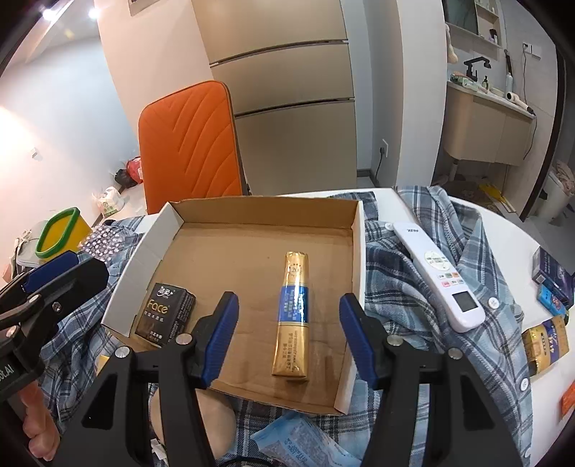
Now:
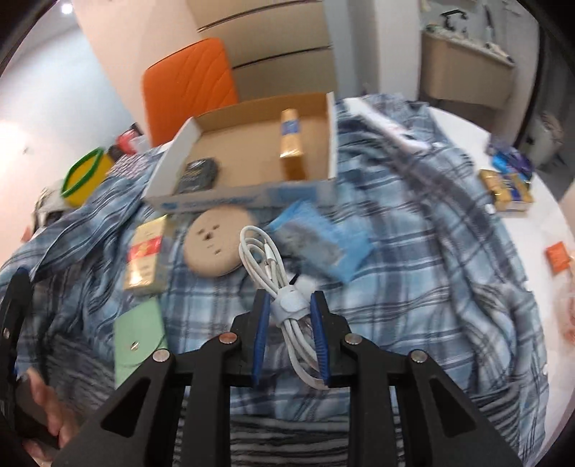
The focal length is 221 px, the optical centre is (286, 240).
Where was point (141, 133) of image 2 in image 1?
hidden
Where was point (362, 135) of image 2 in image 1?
[402, 287]
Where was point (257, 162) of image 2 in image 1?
[245, 308]
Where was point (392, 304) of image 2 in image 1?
out of view
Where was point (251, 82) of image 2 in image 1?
[261, 133]
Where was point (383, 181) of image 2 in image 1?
hidden
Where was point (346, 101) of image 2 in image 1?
[377, 194]
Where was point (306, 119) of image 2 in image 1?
[322, 233]
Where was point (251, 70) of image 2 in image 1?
[263, 119]
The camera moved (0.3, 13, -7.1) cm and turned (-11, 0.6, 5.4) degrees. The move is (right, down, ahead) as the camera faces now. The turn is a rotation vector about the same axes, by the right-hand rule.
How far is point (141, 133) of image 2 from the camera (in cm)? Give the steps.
Match in image 1: hidden, so can't triangulate
Depth ≈ 206.8 cm
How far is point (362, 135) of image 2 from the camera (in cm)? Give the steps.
Match in image 1: (402, 287)
Lens distortion: too large to triangulate
Depth ≈ 24.7 cm
